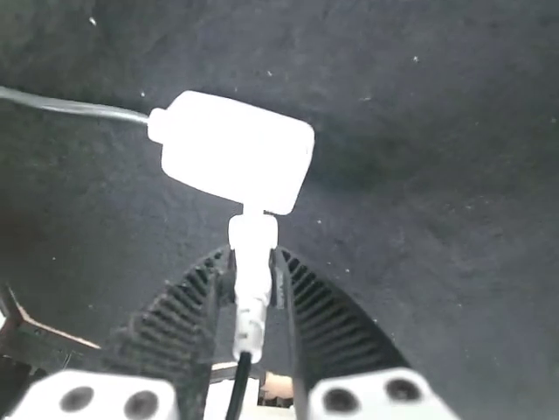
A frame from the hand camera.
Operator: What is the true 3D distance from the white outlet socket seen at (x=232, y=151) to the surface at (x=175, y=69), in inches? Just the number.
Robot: 1.4
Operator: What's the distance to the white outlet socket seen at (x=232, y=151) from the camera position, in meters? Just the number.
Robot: 0.133
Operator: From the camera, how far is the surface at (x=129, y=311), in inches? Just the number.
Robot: 8.6
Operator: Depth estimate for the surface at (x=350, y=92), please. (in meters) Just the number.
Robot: 0.136
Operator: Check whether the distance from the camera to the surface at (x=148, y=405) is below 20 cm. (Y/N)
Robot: Y
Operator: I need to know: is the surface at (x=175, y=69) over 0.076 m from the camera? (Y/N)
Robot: Y
